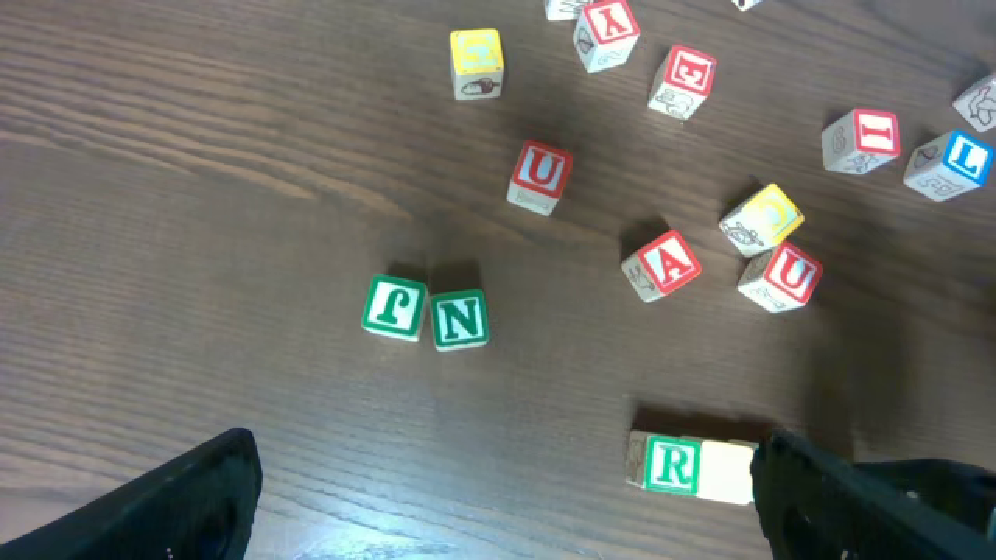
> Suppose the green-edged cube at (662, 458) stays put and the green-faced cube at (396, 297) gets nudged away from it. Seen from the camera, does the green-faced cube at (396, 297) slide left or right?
Left
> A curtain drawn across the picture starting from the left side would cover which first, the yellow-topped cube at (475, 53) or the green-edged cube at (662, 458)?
The yellow-topped cube
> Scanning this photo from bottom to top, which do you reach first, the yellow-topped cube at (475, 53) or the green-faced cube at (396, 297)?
The green-faced cube
